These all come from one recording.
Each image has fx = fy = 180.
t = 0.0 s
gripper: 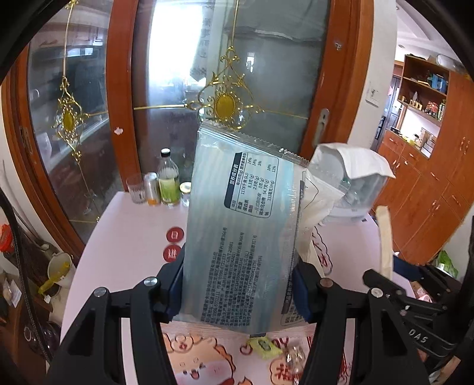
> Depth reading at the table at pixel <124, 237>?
The table at pixel <124, 237> sits about 48.7 cm away.
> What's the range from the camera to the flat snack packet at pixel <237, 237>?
The flat snack packet at pixel <237, 237> sits about 8.6 cm away.
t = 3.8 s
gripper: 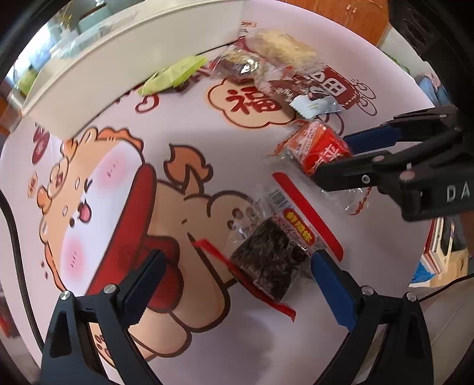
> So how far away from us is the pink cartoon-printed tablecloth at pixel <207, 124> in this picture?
That's 15.2 cm.
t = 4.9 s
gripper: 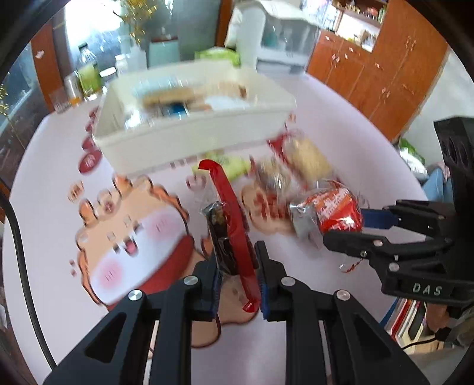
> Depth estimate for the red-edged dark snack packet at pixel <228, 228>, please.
About 8.0 cm from the camera.
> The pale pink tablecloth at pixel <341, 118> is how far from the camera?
Its depth is about 45.5 cm.
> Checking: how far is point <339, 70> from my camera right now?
It's roughly 139.6 cm from the lens.
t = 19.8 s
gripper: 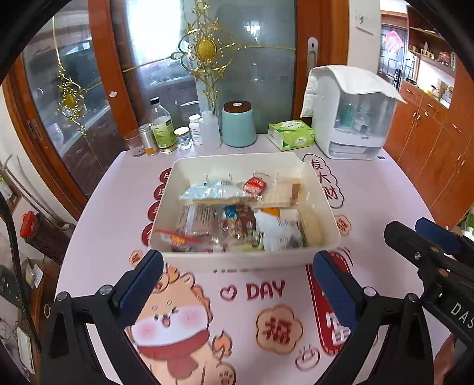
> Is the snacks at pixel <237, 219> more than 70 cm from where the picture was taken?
no
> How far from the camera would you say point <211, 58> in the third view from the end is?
I'd say 18.6 cm.
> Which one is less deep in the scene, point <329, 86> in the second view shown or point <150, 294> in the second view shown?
Point <150, 294> in the second view shown is nearer.
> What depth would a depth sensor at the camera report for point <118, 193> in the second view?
Estimated at 13.2 cm.
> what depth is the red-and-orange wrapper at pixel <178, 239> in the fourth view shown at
I'd say 29.0 cm.
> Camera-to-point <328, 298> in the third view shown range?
Roughly 6.6 cm.
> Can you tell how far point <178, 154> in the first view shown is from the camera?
Maybe 60.7 cm.
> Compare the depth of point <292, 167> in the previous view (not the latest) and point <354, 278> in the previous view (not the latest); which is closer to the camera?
Looks like point <354, 278> in the previous view (not the latest).
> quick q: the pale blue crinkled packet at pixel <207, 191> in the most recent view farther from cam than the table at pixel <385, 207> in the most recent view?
no
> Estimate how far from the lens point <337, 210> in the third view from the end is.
13.2 cm.
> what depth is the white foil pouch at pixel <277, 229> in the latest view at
Roughly 30.7 cm.
